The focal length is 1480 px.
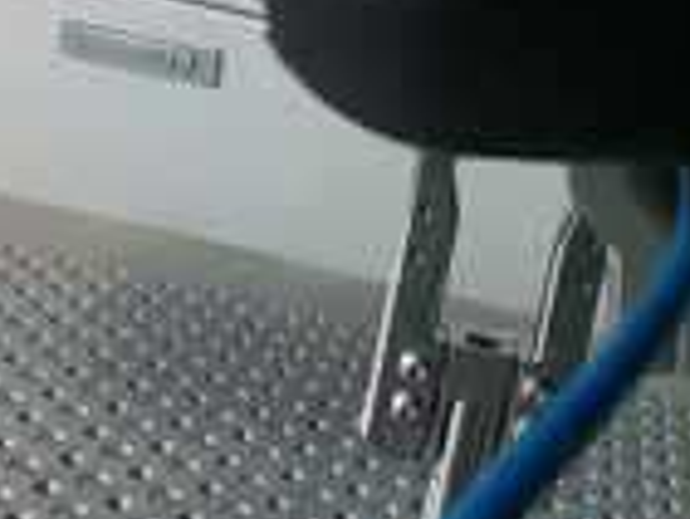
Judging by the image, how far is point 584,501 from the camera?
0.475 meters

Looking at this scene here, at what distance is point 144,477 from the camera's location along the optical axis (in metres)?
0.443

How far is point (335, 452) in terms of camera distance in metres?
0.474

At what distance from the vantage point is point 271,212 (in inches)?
44.53

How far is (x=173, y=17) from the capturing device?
1.105m

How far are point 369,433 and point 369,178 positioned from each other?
883 millimetres

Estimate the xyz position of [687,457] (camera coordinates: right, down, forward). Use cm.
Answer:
(12.2, 7.1, 52.2)

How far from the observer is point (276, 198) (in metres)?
1.127

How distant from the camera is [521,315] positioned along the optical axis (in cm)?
64.3

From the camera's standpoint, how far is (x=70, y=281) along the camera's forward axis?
1.907 feet

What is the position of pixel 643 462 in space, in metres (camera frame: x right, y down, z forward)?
(0.104, 0.072, 0.513)

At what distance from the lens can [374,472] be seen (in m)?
0.466

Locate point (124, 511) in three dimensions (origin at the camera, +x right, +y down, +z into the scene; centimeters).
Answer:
(-5.9, 6.9, 41.7)
